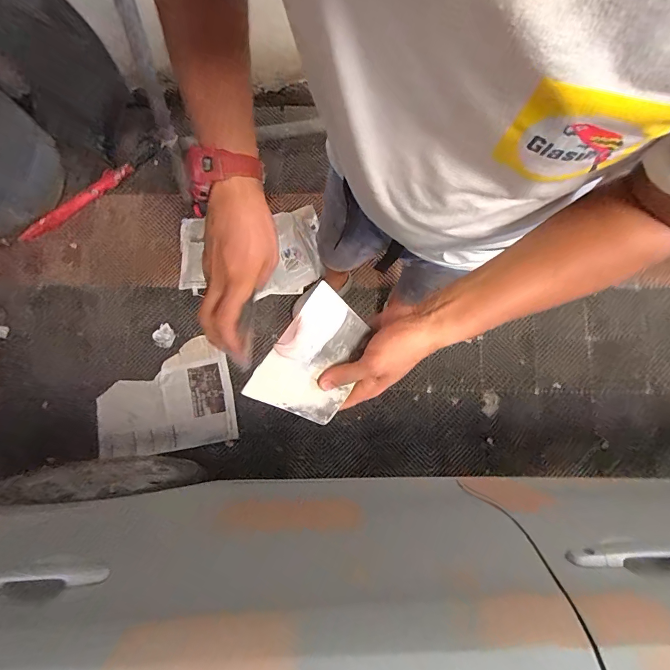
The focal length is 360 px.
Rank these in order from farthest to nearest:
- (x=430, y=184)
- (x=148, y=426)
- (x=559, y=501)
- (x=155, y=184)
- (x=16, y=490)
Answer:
(x=155, y=184), (x=148, y=426), (x=559, y=501), (x=16, y=490), (x=430, y=184)

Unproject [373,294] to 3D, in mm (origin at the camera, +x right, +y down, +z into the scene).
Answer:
(152, -159, 1424)

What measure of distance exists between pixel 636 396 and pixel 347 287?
115.4 centimetres

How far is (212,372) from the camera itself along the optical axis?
142.1cm

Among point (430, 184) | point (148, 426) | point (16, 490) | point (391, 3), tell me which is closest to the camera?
point (391, 3)

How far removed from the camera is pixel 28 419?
1.313 metres

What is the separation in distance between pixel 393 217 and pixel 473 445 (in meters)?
1.119

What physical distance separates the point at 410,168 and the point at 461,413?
1178 mm

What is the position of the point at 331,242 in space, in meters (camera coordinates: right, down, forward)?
(-0.008, -0.209, 0.819)

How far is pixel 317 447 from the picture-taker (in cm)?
135.7

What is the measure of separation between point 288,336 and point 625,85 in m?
0.300

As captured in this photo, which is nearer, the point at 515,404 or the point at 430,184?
the point at 430,184

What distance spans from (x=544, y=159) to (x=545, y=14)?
0.094 meters

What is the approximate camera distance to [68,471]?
1.167 m

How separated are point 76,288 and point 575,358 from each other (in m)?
1.985

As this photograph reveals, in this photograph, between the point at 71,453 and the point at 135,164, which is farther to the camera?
the point at 135,164

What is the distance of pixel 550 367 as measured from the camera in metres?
1.371

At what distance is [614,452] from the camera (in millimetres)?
1290

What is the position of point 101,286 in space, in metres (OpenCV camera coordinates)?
(-0.949, -0.195, 1.477)

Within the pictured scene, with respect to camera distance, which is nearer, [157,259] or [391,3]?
[391,3]

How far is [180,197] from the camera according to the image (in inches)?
58.44

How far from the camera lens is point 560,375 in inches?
53.82

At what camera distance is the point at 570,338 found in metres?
1.377
